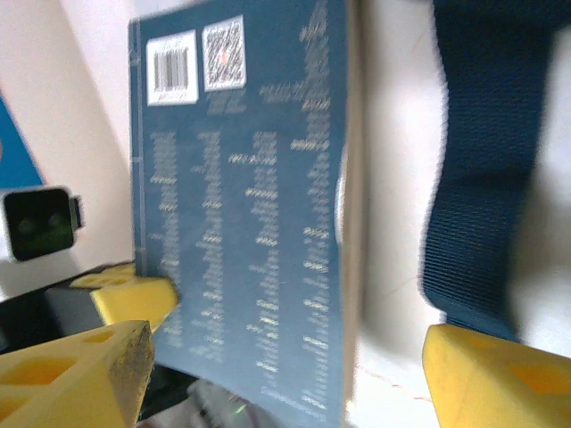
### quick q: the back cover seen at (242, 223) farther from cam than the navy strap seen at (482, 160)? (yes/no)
Yes

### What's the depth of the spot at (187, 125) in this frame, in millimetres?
Roughly 164 millimetres from the viewpoint.

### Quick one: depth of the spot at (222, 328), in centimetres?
Somewhere near 17.3 centimetres.

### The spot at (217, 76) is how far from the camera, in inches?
It's roughly 6.0 inches from the lens.

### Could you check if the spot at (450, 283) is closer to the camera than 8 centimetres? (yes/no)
No

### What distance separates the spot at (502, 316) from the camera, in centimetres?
10.7 centimetres.

